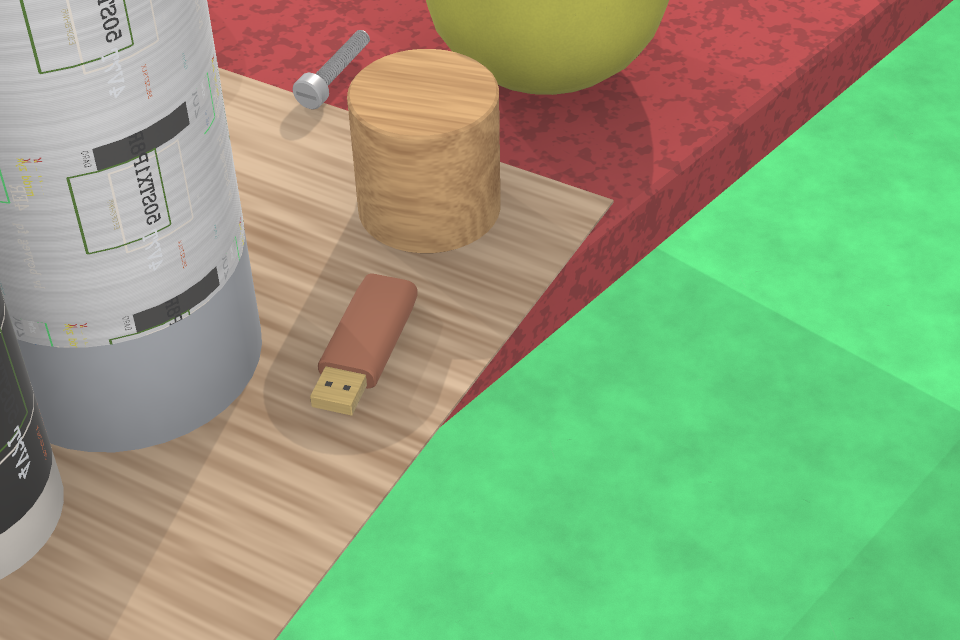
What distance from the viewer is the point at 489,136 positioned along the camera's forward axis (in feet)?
1.50

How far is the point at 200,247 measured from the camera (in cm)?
39.1

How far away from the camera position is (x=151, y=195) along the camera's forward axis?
0.37m

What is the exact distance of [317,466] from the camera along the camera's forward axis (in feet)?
1.36

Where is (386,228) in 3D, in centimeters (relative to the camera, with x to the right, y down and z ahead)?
(-2.8, -2.8, 47.2)

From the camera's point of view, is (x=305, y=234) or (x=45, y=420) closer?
(x=45, y=420)

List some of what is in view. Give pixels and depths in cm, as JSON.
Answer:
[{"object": "cylinder", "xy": [426, 149], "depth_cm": 44.6}]

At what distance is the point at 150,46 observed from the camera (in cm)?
34.7

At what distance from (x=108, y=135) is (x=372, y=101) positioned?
0.12 m

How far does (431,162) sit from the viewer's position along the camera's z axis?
44.9 cm

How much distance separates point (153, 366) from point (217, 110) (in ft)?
0.23

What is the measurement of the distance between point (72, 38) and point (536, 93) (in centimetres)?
21.5

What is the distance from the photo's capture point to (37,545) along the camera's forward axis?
0.40 m

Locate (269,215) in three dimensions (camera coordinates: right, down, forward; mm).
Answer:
(-66, -33, 489)

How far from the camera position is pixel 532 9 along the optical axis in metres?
0.48

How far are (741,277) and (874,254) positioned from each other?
0.15 metres

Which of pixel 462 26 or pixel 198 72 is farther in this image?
pixel 462 26

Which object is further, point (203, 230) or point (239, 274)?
point (239, 274)
